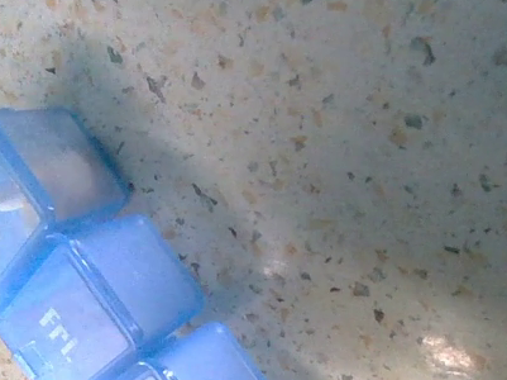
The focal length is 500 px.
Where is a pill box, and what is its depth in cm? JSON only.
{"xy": [96, 303], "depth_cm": 9.3}
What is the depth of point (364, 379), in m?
0.098
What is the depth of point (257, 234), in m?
0.099
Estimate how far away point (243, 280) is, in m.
0.104
